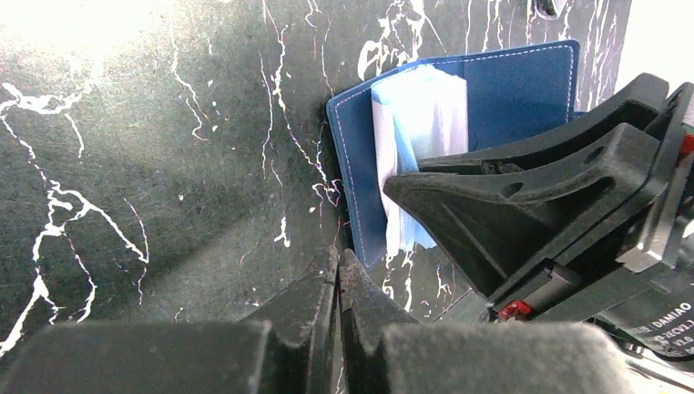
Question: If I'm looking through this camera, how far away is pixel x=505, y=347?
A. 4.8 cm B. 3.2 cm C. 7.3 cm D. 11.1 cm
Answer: B

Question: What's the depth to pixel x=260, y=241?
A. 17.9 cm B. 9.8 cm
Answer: A

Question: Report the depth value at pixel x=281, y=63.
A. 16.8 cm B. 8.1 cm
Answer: A

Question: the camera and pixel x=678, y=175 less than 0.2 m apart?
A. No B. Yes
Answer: B

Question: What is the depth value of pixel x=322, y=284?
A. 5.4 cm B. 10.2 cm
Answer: B

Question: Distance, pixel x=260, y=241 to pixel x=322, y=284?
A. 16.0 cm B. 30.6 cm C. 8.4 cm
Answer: C

